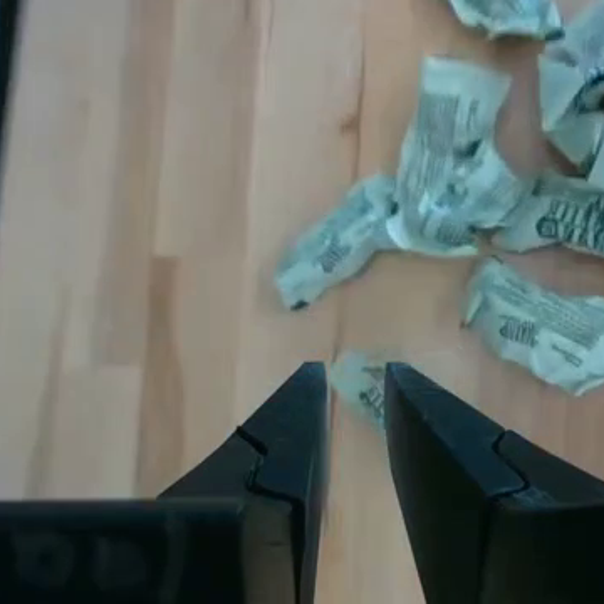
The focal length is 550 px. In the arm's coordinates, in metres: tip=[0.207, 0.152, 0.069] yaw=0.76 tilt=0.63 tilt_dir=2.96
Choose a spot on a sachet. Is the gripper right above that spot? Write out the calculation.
Sachet: pixel (363, 386)
Spot straight below the gripper: (442, 386)
Offset right in the image: about -0.026 m
Offset up in the image: about 0.000 m
Image right, in the arm's axes = (cos(yaw), sin(yaw)) = (cos(0.76), sin(0.76)) = (0.725, 0.689)
Image up, in the arm's axes = (-sin(yaw), cos(yaw)) = (-0.689, 0.725)
Move = offset right * image right + offset up * image up = -0.026 * (0.725, 0.689) + 0.000 * (-0.689, 0.725) = (-0.019, -0.018) m
Goal = tip + move = (0.207, 0.152) + (-0.019, -0.018) = (0.188, 0.134) m
Length of the move = sqrt((-0.019)^2 + (-0.018)^2) = 0.026 m
Lined up (within 0.02 m)? 0.026 >= 0.02, so no
